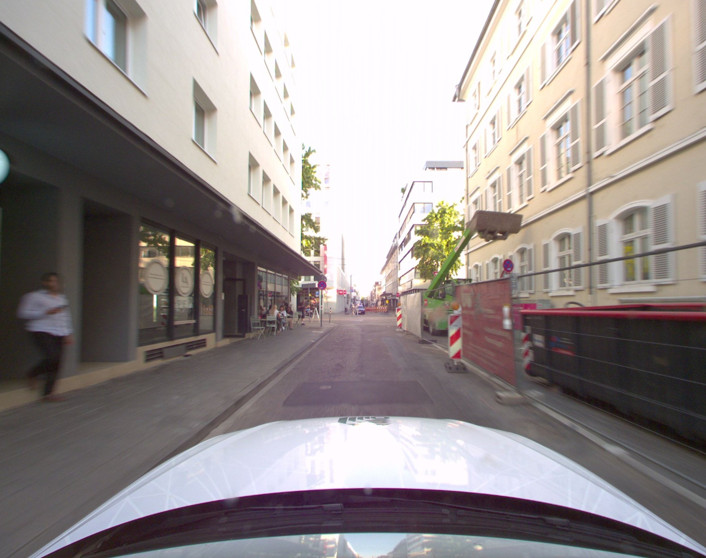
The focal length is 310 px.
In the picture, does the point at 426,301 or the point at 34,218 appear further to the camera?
the point at 426,301

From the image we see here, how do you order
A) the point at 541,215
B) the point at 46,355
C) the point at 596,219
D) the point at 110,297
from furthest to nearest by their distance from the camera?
the point at 541,215
the point at 596,219
the point at 110,297
the point at 46,355

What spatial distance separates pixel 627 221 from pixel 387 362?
7.66 meters

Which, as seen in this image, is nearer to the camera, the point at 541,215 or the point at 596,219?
the point at 596,219

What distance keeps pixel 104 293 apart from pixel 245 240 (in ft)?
15.9

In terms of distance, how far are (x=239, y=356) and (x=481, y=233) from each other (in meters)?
10.5

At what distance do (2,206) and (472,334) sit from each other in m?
8.62

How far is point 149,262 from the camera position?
6988mm

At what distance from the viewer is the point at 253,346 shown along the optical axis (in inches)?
411

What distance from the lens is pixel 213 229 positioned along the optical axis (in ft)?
30.0

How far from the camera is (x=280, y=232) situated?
17.0 meters

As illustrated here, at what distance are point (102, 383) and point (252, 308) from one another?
786 centimetres

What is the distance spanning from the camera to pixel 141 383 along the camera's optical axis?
5.56 meters

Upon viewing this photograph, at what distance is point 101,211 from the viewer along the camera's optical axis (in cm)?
598

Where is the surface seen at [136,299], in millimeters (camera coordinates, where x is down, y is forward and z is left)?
(435, 6449, 4379)

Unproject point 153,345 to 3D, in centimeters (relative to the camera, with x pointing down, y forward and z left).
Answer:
(147, 695, 439)

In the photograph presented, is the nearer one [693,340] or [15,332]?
[693,340]

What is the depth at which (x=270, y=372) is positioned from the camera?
678cm

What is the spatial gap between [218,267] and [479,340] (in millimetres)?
7999

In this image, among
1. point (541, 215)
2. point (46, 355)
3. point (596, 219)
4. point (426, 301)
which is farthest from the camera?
point (426, 301)

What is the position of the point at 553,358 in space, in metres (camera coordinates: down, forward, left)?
(1.49, 5.78, -3.79)

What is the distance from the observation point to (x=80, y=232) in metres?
5.30

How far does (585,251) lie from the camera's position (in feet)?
32.2
